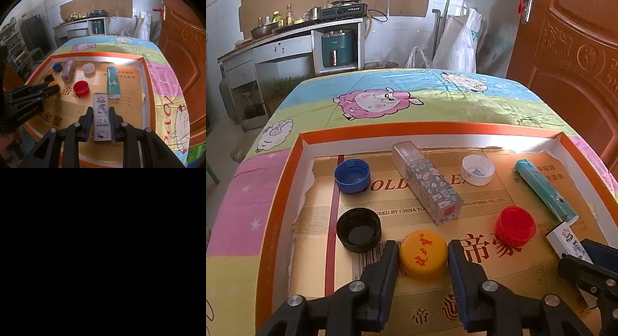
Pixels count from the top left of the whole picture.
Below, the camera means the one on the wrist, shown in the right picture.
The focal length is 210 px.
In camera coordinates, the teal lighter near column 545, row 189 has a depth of 161 mm.
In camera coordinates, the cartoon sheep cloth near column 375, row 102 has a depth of 292 mm.
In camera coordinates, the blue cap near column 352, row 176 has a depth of 170 mm.
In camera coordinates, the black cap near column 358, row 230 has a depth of 130 mm.
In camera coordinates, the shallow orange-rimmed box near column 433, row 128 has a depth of 194 mm.
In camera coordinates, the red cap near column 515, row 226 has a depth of 130 mm.
